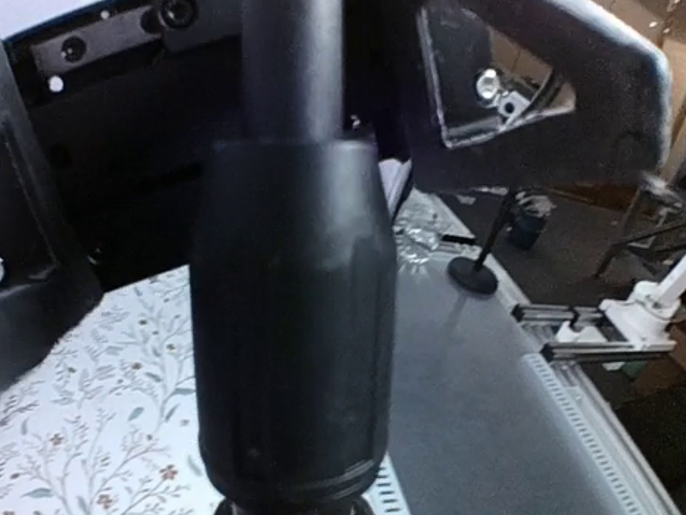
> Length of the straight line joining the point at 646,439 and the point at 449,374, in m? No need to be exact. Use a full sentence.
The estimated distance from the point at 449,374 to the point at 646,439 is 0.47 m.
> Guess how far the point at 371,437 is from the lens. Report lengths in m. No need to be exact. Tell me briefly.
The point at 371,437 sits 0.06 m from the camera.
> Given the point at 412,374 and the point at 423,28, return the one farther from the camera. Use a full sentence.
Looking at the point at 412,374 and the point at 423,28, the one further back is the point at 412,374.
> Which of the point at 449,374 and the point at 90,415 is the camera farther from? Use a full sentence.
When the point at 449,374 and the point at 90,415 are compared by camera distance, the farther is the point at 449,374.
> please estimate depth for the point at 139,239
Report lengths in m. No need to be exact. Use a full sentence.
The estimated depth of the point at 139,239 from the camera is 0.11 m.
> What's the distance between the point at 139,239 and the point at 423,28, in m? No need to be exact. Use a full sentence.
The distance from the point at 139,239 to the point at 423,28 is 0.08 m.
